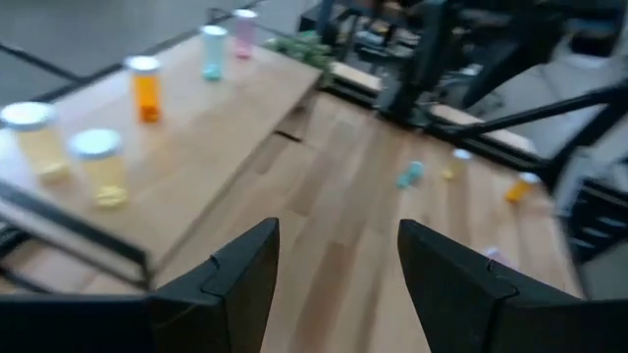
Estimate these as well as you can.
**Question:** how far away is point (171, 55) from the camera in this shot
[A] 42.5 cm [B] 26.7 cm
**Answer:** [A] 42.5 cm

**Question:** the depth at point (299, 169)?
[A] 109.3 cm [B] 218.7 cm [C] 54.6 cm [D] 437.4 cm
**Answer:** [C] 54.6 cm

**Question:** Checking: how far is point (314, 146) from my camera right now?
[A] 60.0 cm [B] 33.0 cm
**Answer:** [A] 60.0 cm

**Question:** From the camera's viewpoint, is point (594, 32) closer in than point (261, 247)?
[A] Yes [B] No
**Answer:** [B] No

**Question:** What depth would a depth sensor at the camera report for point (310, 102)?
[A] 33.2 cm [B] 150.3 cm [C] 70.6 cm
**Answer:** [C] 70.6 cm

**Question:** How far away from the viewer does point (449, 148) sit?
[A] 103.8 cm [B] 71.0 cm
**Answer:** [B] 71.0 cm

